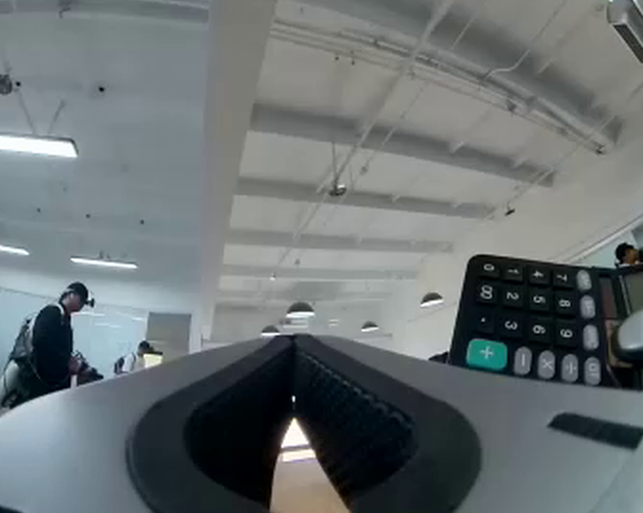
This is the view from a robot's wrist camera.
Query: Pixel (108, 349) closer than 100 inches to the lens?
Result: no
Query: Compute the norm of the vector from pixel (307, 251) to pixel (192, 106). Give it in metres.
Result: 3.987 metres
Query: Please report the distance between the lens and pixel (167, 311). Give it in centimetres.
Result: 568.0 centimetres
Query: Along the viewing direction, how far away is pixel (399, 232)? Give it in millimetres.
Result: 6128 millimetres
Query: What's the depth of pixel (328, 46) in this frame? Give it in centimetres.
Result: 189.1 centimetres
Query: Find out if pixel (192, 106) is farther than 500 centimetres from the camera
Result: no
